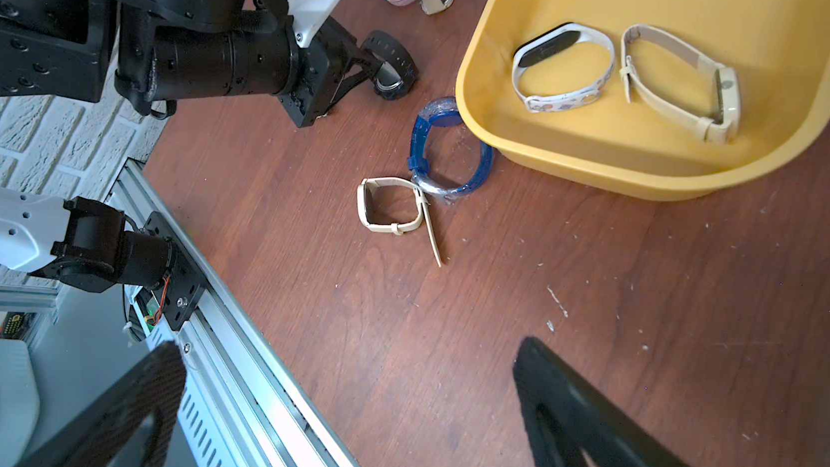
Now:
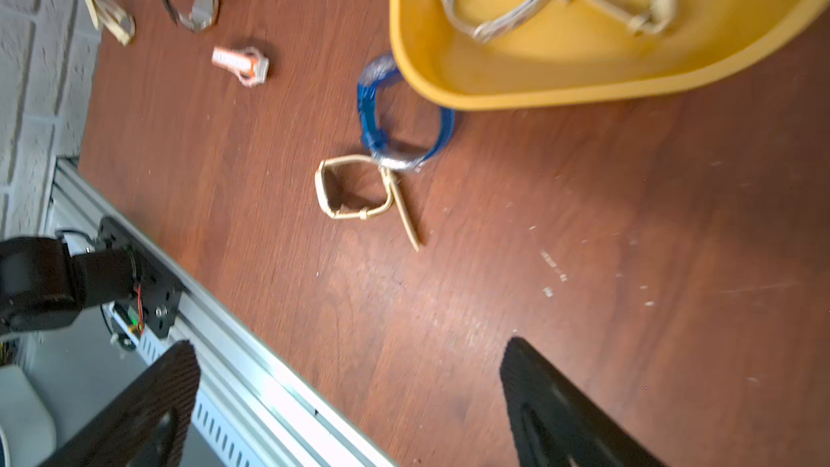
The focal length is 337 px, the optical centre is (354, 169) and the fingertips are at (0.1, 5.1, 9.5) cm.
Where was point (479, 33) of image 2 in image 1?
[529, 102]
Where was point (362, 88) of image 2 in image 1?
[420, 120]
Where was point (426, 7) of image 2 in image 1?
[496, 68]
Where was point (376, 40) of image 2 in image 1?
[424, 97]
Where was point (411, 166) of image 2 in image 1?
[443, 194]
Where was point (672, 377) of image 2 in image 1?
[666, 424]
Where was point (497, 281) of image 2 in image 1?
[504, 311]
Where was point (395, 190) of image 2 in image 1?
[426, 211]
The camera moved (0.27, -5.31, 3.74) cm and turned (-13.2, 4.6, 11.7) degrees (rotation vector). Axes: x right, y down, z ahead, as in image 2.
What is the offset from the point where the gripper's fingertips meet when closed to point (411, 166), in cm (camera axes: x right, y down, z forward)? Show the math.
Same point in image 1: (443, 194)
Lens distortion: small
With the camera's turn undone = (443, 194) rotated by (13.2, -4.6, -11.7) degrees = (411, 101)
Shift in y = 101 − 166 = -65 px
Pixels from centre = 101 − 169 = -68 px
Depth = (focal length × move down − pixels from centre × move ahead) ÷ shift = (337 × (-5.31) − (-68) × 3.74) ÷ (-65) = (-1789.47 − (-254.32)) ÷ (-65) = -1535.15 ÷ (-65) = 23.6 cm
Right of the camera = (x − centre x) × depth ÷ focal length = (411 − 354) × 23.6 ÷ 337 = 4.0 cm
Down from the camera = (y − centre y) × depth ÷ focal length = (166 − 169) × 23.6 ÷ 337 = -0.2 cm
From the fingertips = (right, down, depth) − fingertips = (4.0, -0.2, 23.6) − (0.1, 5.1, 9.5) = (3.9, -5.3, 14.1) cm
Between the fingers? no
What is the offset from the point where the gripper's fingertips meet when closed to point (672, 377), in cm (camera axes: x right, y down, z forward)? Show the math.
Same point in image 1: (666, 424)
Lens distortion: small
With the camera's turn undone = (666, 424) rotated by (13.2, -4.6, -11.7) degrees = (620, 256)
Shift in y = 256 − 377 = -121 px
Pixels from centre = 256 − 169 = 87 px
Depth = (focal length × move down − pixels from centre × move ahead) ÷ shift = (337 × (-5.31) − 87 × 3.74) ÷ (-121) = (-1789.47 − 325.38) ÷ (-121) = -2114.85 ÷ (-121) = 17.5 cm
Right of the camera ≈ 16.6 cm
Down from the camera ≈ 10.1 cm
From the fingertips = (right, down, depth) − fingertips = (16.6, 10.1, 17.5) − (0.1, 5.1, 9.5) = (16.5, 5.0, 8.0) cm
Between the fingers? no
